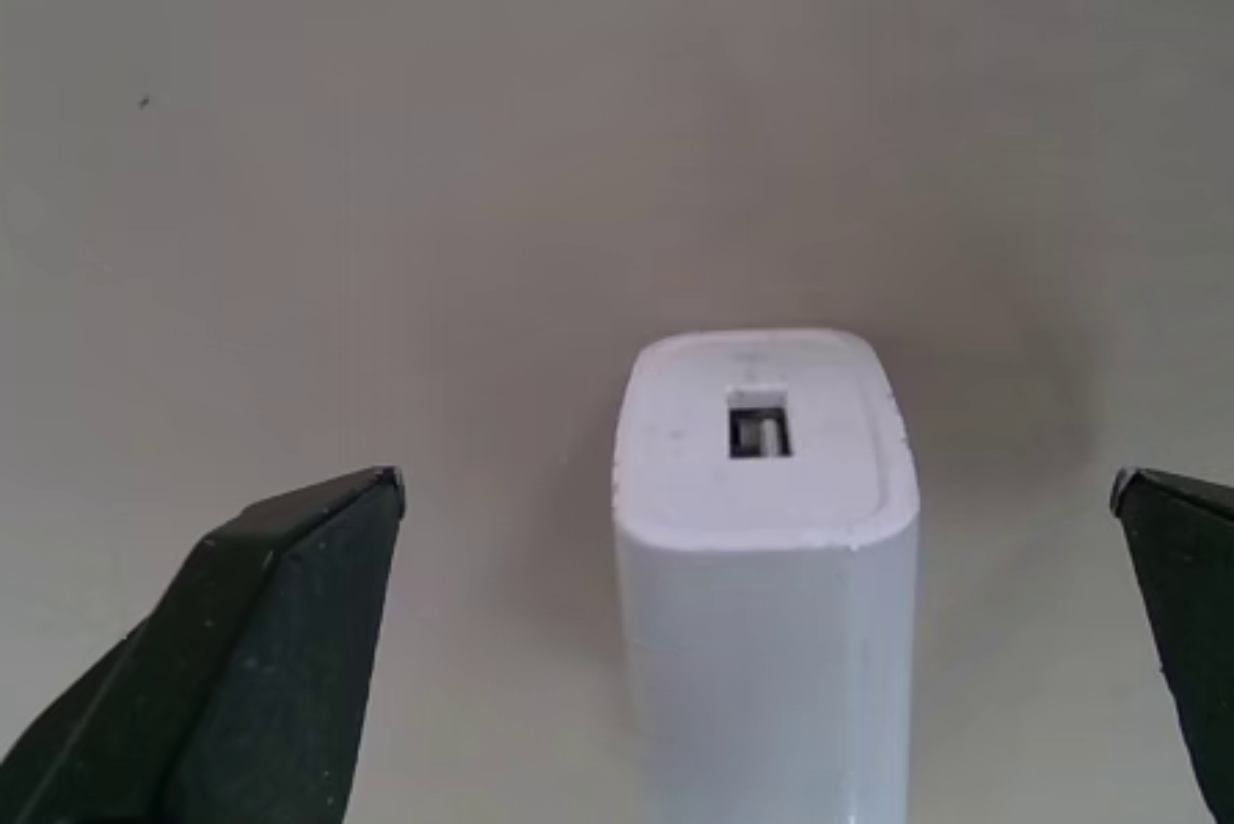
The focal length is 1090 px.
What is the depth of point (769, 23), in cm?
9.6
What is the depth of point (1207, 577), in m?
0.086
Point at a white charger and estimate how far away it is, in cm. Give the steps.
Location: (764, 640)
Edge pixels: (626, 655), (913, 655)
Size in pixels = 913 − 626 = 287 px
Physical size ≈ 2.5 cm
Distance = focal length × physical size / size in pixels = 1090 × 2.5 / 287 = 9.5 cm
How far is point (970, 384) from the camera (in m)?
0.112
